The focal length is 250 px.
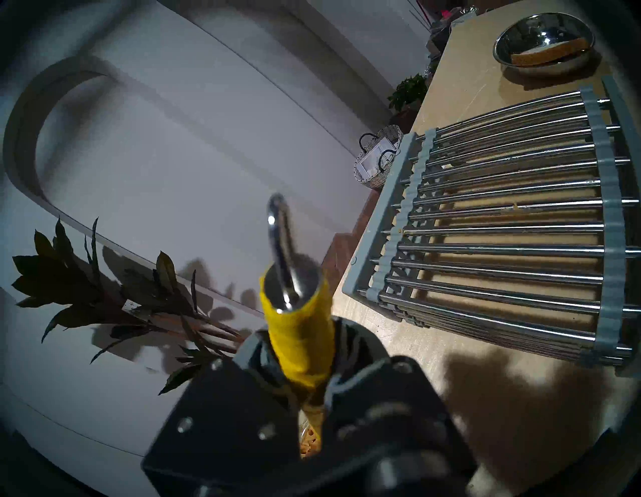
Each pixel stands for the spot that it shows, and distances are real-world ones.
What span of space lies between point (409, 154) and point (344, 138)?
183.3 cm

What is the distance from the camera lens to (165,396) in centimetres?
135.8

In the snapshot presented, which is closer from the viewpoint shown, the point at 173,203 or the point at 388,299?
the point at 388,299

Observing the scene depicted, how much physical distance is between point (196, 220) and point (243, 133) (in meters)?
0.59

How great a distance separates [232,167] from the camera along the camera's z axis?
4.972 feet

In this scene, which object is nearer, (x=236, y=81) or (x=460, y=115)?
(x=460, y=115)

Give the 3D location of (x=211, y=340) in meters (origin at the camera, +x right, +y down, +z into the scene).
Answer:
(-0.560, 0.507, 1.273)

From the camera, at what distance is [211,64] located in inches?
48.56

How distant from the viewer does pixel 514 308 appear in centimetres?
19.0

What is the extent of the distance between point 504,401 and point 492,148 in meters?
0.22

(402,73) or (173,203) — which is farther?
(402,73)

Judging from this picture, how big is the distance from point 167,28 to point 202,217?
112.5cm

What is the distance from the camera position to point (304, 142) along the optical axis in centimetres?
156.4

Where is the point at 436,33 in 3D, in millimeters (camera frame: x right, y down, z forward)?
(1408, -2469, 2338)

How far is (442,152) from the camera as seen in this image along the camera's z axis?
24.3cm

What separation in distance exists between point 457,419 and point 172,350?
1443 millimetres

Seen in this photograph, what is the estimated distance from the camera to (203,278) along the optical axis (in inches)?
58.30

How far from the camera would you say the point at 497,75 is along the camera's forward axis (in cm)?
32.9

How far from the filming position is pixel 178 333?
3.788 ft

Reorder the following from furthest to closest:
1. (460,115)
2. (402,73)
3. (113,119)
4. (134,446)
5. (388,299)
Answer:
(402,73) > (134,446) > (113,119) > (460,115) > (388,299)

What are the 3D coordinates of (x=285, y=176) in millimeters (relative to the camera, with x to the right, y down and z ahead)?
(-188, -443, 1522)

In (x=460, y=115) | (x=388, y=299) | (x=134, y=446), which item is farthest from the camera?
(x=134, y=446)

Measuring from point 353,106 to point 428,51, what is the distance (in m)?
1.17
